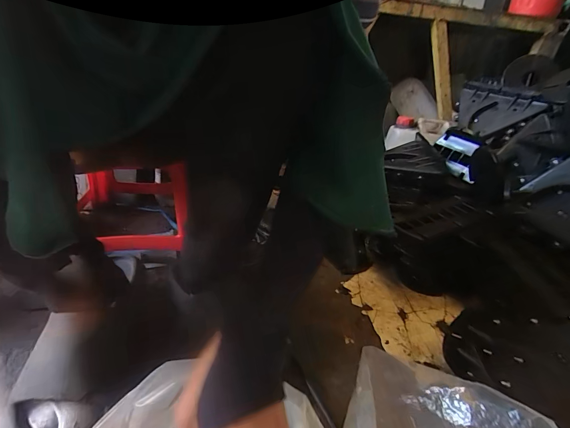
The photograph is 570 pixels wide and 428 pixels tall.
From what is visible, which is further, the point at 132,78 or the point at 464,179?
the point at 464,179

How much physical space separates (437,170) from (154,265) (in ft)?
2.038

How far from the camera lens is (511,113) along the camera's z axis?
757mm

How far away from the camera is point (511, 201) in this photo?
559mm

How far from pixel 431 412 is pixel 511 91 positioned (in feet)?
2.777

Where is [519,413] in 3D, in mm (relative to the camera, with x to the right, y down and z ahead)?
(163, 139, 216)

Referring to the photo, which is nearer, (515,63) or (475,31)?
(515,63)

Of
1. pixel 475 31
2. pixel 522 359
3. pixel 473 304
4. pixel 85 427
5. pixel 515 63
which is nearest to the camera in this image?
pixel 85 427

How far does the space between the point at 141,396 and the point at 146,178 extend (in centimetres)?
64.2

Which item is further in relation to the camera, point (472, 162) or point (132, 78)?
point (472, 162)

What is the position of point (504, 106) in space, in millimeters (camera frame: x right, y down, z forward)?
(551, -269, 778)

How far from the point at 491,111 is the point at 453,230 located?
425mm

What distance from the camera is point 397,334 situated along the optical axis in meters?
0.538

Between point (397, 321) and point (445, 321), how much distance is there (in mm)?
93

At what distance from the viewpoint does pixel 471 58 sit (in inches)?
46.30

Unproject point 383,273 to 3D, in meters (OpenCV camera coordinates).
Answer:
(0.219, 0.133, 0.693)

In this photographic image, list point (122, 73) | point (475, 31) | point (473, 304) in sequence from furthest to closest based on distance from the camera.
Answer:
point (475, 31) → point (473, 304) → point (122, 73)

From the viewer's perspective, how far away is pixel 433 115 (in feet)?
3.136

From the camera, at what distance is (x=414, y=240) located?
0.606 metres

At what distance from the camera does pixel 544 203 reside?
1.811ft

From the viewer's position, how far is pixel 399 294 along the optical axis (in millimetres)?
632

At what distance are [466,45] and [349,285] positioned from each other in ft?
3.701

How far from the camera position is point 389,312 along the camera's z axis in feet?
1.922
